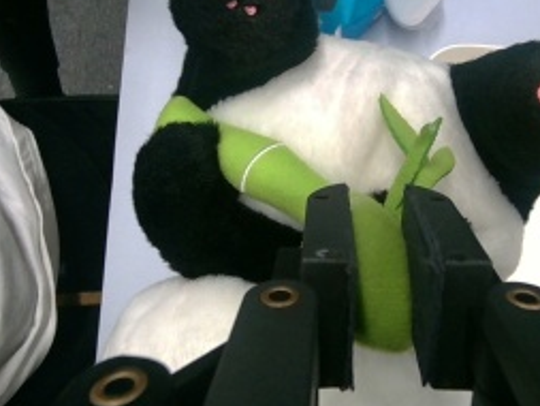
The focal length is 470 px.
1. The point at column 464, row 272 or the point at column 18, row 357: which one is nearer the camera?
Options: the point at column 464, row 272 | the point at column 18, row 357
the point at column 464, row 272
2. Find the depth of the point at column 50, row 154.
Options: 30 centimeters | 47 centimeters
47 centimeters
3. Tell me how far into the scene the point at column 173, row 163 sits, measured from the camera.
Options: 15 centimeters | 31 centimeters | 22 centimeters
15 centimeters
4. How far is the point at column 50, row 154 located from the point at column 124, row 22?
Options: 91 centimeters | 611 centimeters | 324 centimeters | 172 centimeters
91 centimeters
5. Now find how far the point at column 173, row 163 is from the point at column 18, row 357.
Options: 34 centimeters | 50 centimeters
34 centimeters
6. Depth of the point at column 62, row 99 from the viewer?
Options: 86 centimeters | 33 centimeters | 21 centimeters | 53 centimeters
53 centimeters
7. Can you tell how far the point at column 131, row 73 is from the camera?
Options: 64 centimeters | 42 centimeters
42 centimeters
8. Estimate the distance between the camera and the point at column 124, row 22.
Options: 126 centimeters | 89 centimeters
126 centimeters
